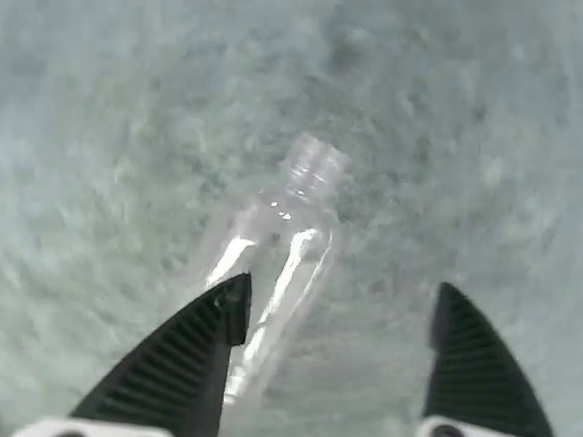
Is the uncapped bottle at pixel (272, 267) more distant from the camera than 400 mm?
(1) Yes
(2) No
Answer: 2
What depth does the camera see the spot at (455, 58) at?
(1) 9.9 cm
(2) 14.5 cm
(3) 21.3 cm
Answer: 2
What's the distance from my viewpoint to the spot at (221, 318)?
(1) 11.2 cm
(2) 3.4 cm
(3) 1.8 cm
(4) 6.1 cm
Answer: 1
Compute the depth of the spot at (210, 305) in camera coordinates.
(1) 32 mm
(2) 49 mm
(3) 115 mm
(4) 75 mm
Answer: 3
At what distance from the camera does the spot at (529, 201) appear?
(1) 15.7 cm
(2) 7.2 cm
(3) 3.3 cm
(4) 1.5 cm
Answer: 1
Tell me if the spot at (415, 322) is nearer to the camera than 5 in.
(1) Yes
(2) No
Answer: 2
